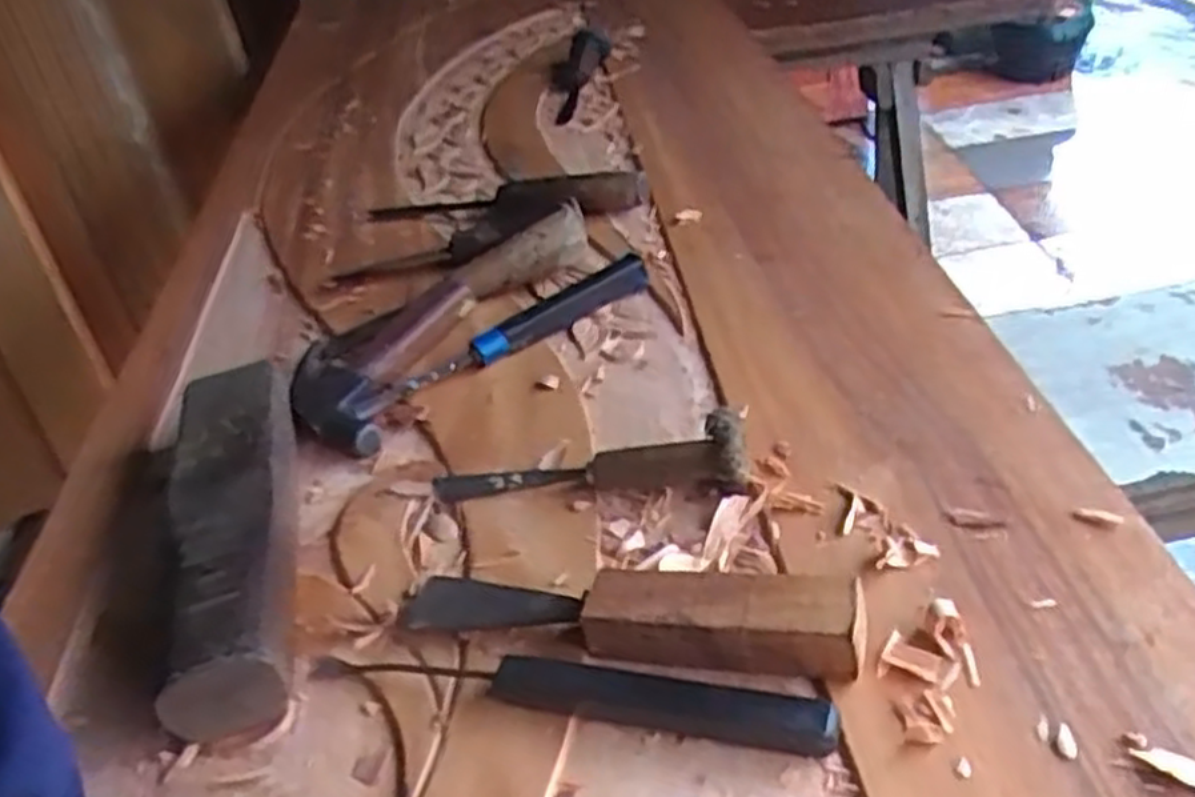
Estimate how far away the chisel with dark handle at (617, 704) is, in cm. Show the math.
Edge pixels: (333, 659), (841, 736)
Real size ≈ 23.3 cm
Size in pixels = √((841 − 333)² + (736 − 659)²) = 514 px
Focal length ≈ 970 px
Depth = focal length × real size / size in pixels = 970 × 23.3 / 514 = 44.0 cm
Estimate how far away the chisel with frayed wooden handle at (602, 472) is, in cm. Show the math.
Edge pixels: (432, 480), (749, 468)
Real size ≈ 17.8 cm
Size in pixels = √((749 − 432)² + (480 − 468)²) = 317 px
Depth = focal length × real size / size in pixels = 970 × 17.8 / 317 = 54.5 cm
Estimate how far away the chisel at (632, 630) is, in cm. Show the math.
Edge pixels: (398, 621), (865, 627)
Real size ≈ 21.9 cm
Size in pixels = √((865 − 398)² + (627 − 621)²) = 467 px
Depth = focal length × real size / size in pixels = 970 × 21.9 / 467 = 45.5 cm
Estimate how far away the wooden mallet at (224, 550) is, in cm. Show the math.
Edge pixels: (241, 365), (219, 741)
Real size ≈ 20.2 cm
Size in pixels = √((241 − 219)² + (741 − 365)²) = 377 px
Depth = focal length × real size / size in pixels = 970 × 20.2 / 377 = 52.0 cm
